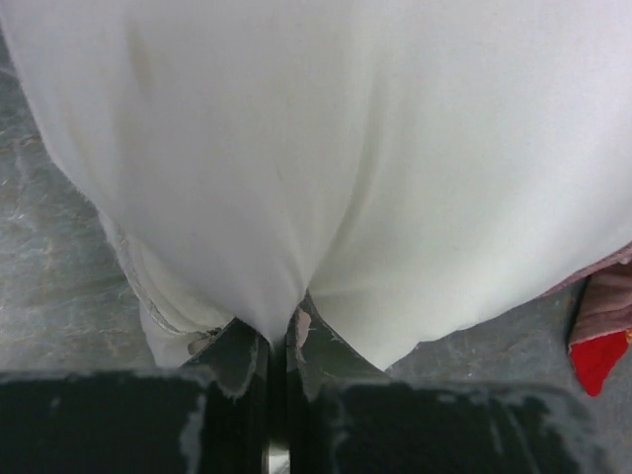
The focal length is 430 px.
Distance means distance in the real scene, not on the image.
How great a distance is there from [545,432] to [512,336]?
0.46 meters

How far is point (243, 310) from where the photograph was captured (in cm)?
11.8

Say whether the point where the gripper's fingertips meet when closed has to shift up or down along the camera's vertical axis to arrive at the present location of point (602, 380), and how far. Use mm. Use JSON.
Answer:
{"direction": "down", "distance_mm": 147}

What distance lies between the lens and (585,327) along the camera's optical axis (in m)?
0.48

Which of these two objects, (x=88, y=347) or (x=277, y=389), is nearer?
(x=277, y=389)

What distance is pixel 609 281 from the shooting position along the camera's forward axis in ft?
1.54

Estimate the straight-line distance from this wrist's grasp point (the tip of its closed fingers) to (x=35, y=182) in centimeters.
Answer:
17.2

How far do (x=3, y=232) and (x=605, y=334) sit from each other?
0.56 metres

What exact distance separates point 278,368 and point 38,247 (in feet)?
0.68

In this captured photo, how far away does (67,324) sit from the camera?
245 millimetres

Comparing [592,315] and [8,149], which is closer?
[8,149]

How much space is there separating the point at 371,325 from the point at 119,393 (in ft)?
0.47

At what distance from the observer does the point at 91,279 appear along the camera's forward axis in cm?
24.8

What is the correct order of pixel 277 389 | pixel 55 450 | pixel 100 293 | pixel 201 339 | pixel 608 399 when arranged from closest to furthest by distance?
pixel 55 450, pixel 277 389, pixel 201 339, pixel 100 293, pixel 608 399

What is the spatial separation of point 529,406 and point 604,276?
527 millimetres

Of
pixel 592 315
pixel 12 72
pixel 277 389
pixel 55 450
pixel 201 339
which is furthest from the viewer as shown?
pixel 592 315

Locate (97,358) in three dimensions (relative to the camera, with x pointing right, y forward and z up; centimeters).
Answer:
(-13.7, 25.6, -7.6)

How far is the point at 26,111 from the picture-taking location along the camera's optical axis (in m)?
0.22

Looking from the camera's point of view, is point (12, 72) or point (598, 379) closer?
point (12, 72)

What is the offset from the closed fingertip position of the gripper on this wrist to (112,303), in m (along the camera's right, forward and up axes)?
(-0.114, 0.107, -0.022)

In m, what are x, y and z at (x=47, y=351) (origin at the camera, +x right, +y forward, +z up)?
(-0.160, 0.242, -0.068)

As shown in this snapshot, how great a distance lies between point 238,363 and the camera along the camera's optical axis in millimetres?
79

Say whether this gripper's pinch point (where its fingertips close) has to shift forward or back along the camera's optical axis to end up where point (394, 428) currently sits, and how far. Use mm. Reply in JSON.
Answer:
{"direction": "back", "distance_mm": 117}

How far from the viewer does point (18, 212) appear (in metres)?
0.23

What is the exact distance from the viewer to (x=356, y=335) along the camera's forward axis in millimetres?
168

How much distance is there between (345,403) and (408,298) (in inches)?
5.73

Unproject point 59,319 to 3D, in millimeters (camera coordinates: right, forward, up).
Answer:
(-153, 242, -49)
